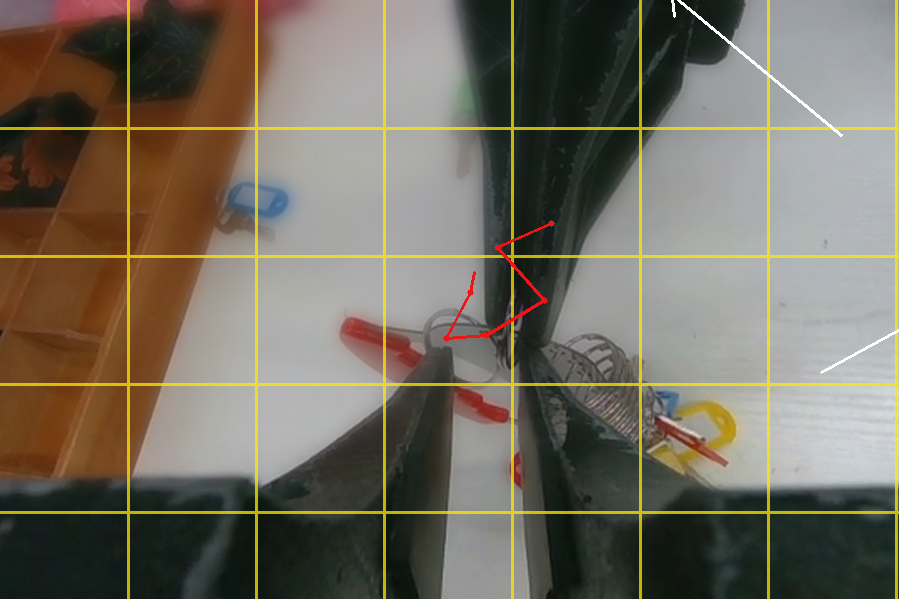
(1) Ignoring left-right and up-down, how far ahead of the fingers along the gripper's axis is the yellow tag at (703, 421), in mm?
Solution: 63 mm
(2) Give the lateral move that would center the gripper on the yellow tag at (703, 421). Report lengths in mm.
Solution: right: 103 mm
